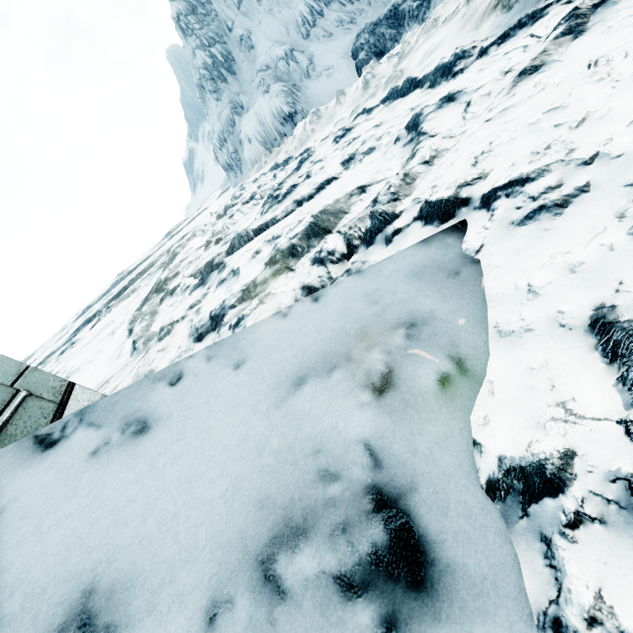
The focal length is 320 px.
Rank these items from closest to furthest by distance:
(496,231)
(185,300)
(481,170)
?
(496,231) → (481,170) → (185,300)

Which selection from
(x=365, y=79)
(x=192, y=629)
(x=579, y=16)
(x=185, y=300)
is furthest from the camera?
(x=365, y=79)

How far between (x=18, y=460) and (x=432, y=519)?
193 cm

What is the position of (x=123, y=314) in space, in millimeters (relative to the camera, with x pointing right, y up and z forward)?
(-6496, 83, 10633)

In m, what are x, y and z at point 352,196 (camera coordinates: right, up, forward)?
(0.47, 1.56, 4.11)

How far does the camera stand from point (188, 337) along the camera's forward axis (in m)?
4.16

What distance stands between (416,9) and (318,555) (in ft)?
56.3

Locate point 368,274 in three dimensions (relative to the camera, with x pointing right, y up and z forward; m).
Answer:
(0.31, 0.25, 1.92)

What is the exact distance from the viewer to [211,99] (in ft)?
63.7

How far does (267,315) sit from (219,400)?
1.55 meters

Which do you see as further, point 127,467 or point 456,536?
point 127,467

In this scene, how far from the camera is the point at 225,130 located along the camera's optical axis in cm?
1931

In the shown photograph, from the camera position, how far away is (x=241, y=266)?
4617mm

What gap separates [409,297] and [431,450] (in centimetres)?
82

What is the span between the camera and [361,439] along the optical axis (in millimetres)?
1132

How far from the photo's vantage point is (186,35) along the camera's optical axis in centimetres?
1811

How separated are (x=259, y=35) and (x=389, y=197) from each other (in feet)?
65.3

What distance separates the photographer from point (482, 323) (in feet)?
4.77

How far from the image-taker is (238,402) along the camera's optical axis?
145cm

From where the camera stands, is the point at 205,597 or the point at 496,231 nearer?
the point at 205,597

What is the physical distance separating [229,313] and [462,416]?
3.07 metres

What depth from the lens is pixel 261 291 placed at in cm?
381

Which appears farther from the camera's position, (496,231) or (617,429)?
(496,231)
